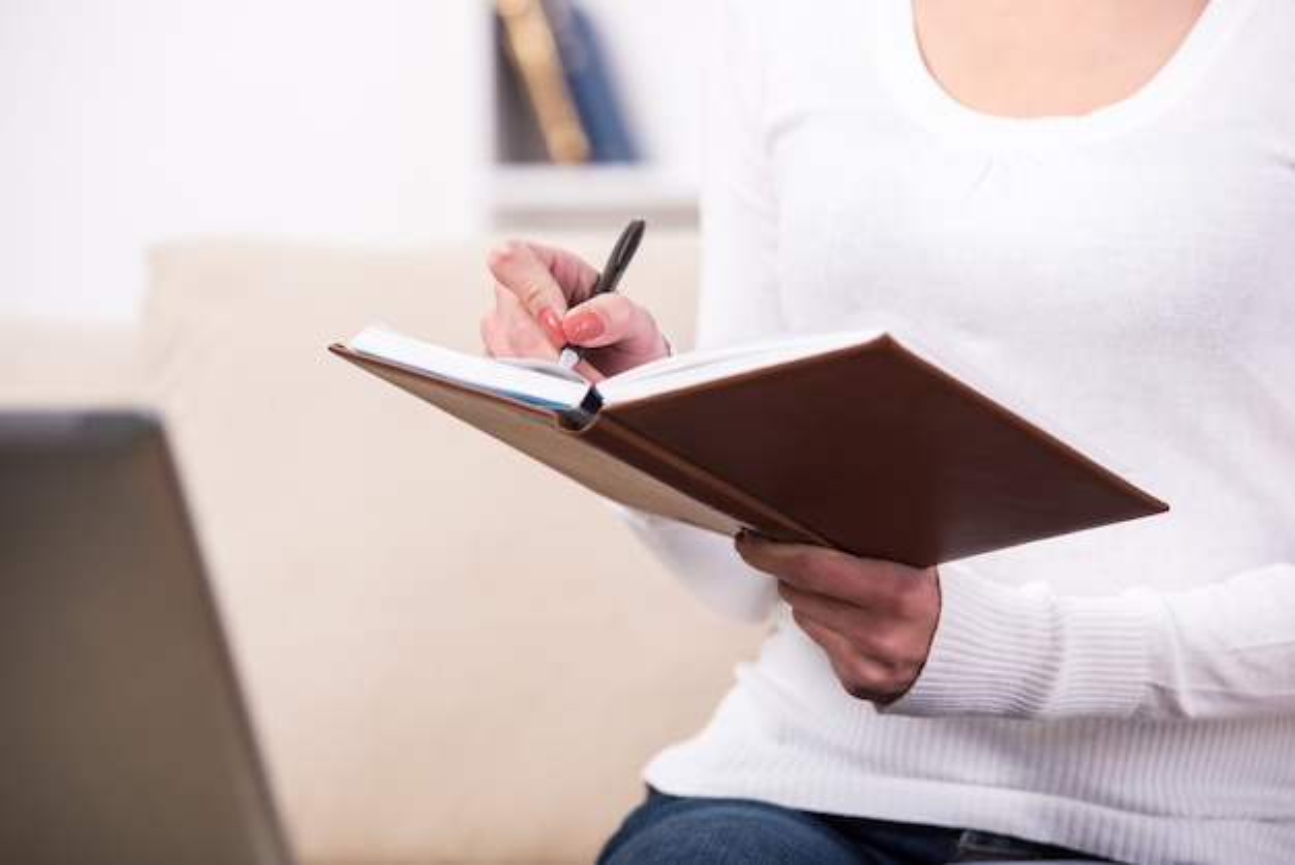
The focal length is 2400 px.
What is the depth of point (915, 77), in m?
1.077
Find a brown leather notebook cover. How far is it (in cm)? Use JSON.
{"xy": [816, 456], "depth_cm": 80.4}
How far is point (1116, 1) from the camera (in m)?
1.053
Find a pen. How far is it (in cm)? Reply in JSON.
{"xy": [609, 278], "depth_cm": 99.4}
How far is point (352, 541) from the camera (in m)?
1.404
